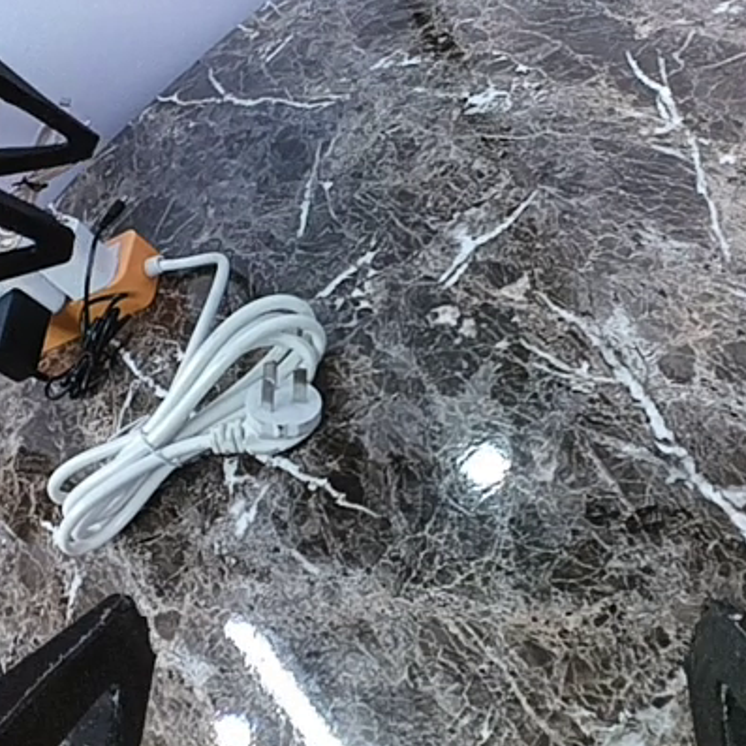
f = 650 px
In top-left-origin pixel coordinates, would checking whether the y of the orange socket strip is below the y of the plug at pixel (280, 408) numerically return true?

yes

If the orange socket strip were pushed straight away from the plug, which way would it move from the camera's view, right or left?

left

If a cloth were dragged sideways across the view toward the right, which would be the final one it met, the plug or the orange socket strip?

the plug

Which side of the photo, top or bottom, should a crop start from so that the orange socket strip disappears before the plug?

top

